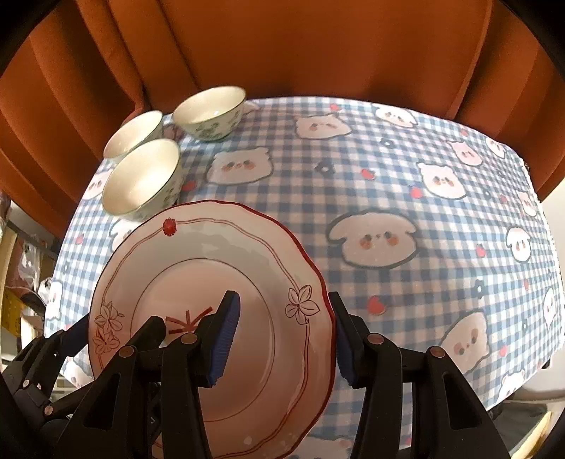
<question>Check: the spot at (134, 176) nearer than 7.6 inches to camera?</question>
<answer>no</answer>
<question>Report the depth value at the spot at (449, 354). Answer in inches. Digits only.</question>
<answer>6.9</answer>
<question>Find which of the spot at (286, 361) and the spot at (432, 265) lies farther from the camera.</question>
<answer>spot at (432, 265)</answer>
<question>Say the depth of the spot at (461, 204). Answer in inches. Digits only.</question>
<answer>10.3</answer>
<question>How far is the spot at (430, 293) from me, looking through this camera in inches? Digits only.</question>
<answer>8.2</answer>
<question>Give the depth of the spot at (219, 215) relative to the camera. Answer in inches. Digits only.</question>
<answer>5.4</answer>
